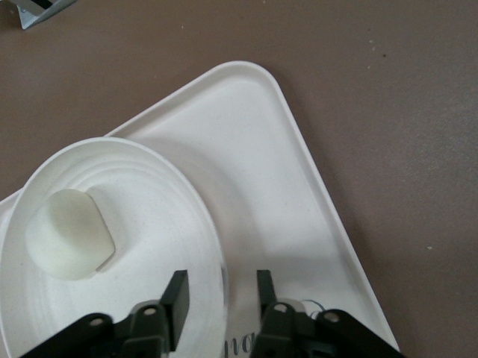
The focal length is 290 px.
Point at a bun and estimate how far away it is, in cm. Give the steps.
Position in the image: (69, 233)
Edges: (47, 198), (87, 277)
Size in pixels = √((87 − 47)² + (277 − 198)²) = 89 px
Actual size ≈ 6.3 cm
Distance from the camera = focal length × actual size ÷ size in pixels = 290 × 6.3 ÷ 89 = 20.5 cm
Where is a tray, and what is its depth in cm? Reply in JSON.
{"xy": [261, 165], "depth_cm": 18.3}
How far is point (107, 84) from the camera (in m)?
0.239
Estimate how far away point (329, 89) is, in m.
0.175
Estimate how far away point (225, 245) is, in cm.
18.8
